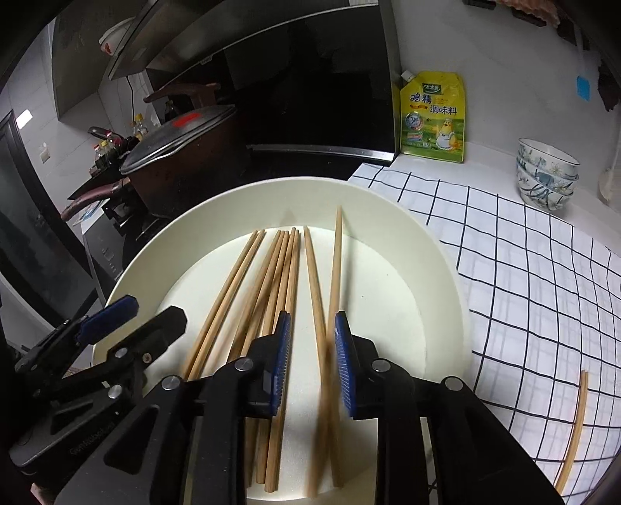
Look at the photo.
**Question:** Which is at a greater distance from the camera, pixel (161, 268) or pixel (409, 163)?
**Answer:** pixel (409, 163)

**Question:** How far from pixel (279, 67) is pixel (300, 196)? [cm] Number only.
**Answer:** 34.4

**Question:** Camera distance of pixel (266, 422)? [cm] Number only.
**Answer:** 13.4

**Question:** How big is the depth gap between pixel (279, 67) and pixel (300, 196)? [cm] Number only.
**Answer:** 11.3

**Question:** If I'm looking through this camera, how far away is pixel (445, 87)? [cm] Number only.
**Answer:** 28.2

